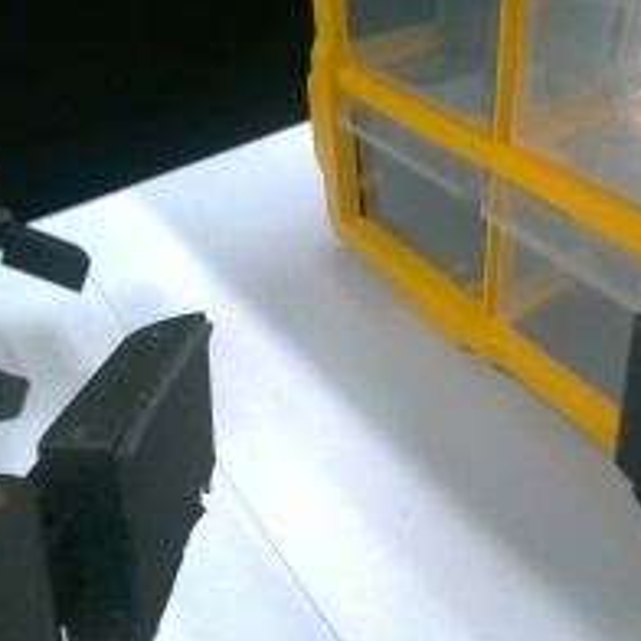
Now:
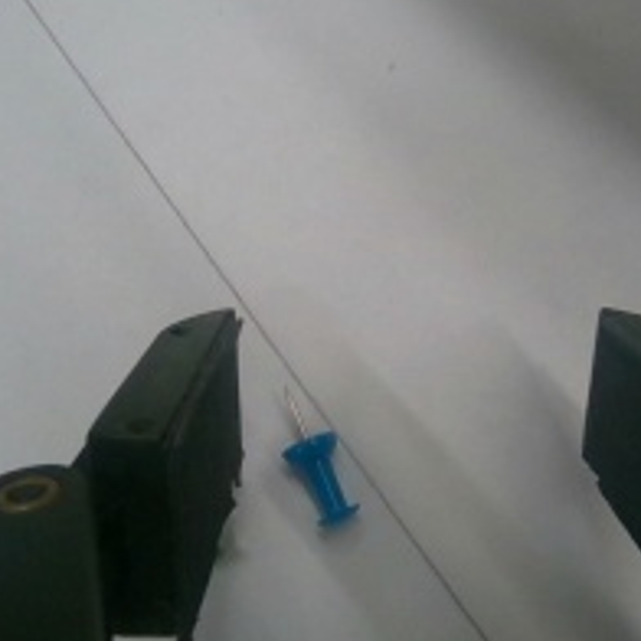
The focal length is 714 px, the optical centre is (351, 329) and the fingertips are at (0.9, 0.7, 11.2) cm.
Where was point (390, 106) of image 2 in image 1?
[406, 536]
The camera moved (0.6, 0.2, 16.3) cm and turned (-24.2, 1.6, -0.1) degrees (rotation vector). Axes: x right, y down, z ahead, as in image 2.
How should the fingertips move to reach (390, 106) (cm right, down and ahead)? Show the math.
Match in image 1: (406, 536)
Lens distortion: small
With the camera's turn undone = (406, 536) rotated by (24.2, -1.6, 0.1) degrees = (384, 228)
Parallax in y = 228 - 106 = 122 px
Pixels from centre = 228 - 329 = -101 px
Depth = (focal length · move down - pixels from centre · move ahead) / parallax = (714 · 0.2 - (-101) · 16.3) / 122 = (142.8 - (-1646.3)) / 122 = 1789.1 / 122 = 14.7 cm
Right of the camera = (x - centre x) · depth / focal length = (390 - 351) · 14.7 / 714 = 0.8 cm
Down from the camera = (y - centre y) · depth / focal length = (106 - 329) · 14.7 / 714 = -4.6 cm
Offset = (right, down, depth) - fingertips = (0.8, -4.6, 14.7) - (0.9, 0.7, 11.2) = (-0.1, -5.3, 3.5) cm
Between the fingers? no
